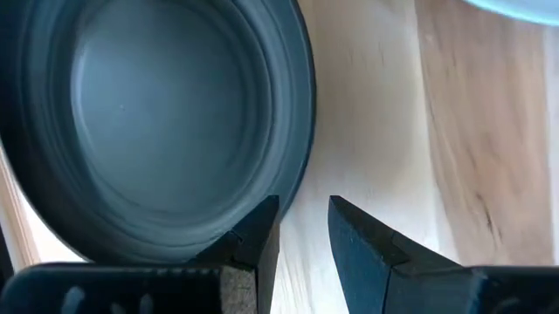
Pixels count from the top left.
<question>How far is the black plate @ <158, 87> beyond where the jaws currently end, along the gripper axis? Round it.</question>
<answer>Looking down the gripper's axis, the fingertips are behind the black plate @ <158, 87> by 6 cm.</answer>
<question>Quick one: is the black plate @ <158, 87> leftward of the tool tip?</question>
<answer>Yes.</answer>
